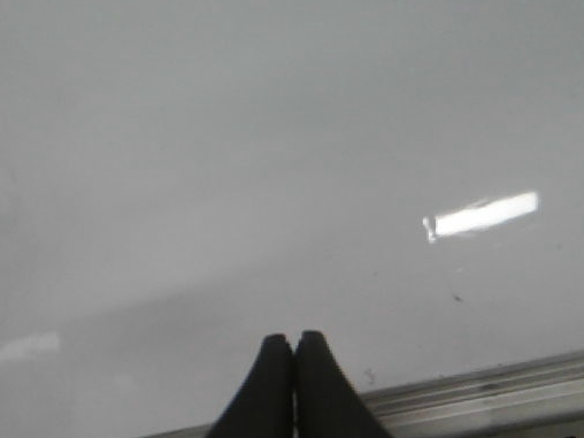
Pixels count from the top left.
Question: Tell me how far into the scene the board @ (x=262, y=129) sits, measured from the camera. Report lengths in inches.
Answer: Close to 7.5 inches.

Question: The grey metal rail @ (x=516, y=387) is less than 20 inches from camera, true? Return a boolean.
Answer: true

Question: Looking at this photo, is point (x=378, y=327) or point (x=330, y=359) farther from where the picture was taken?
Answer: The farther one is point (x=378, y=327).

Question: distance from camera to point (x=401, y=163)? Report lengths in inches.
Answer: It's about 7.3 inches away.

